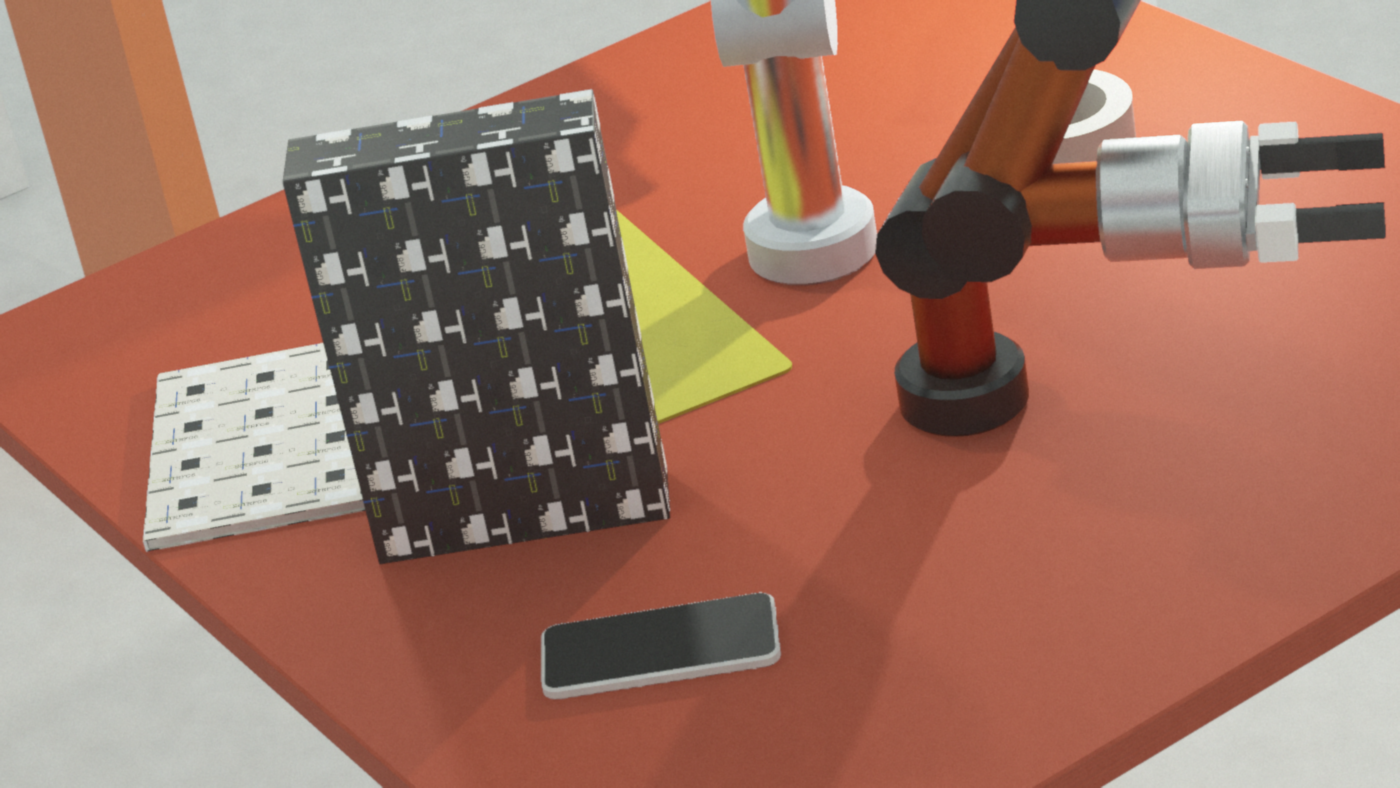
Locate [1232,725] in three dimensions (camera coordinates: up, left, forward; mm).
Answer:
(-324, -520, 3276)

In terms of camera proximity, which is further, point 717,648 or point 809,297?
point 809,297

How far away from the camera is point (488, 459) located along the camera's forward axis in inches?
83.21

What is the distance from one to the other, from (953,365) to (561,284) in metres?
0.28

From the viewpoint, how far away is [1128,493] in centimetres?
208.5

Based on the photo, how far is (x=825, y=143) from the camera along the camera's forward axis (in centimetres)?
234.1

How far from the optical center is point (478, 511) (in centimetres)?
213.3

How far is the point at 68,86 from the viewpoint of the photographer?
4048 millimetres

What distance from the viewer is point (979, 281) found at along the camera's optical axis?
80.74 inches

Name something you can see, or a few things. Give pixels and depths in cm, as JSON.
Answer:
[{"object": "phone", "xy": [659, 645], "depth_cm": 201.2}]

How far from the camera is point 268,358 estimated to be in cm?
238.7

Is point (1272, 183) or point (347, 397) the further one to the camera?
point (1272, 183)

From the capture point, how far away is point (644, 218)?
249.6 centimetres

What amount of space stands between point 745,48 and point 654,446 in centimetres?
32.5

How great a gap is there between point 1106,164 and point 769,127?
0.37m

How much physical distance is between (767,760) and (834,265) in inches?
21.32

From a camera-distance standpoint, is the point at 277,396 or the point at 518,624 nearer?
the point at 518,624

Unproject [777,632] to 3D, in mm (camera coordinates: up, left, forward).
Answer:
(-143, -46, 2007)
